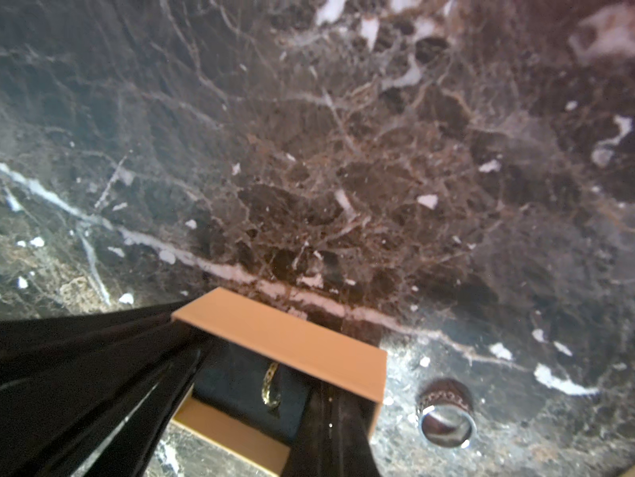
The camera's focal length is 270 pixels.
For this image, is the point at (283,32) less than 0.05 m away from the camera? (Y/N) N
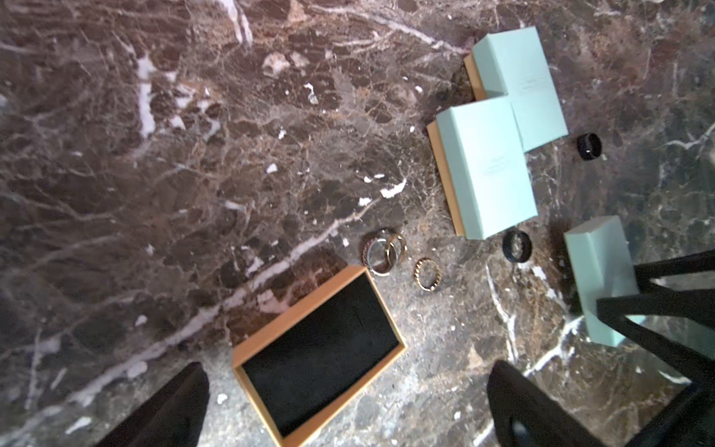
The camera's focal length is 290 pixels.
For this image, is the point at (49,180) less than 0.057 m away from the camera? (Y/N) N
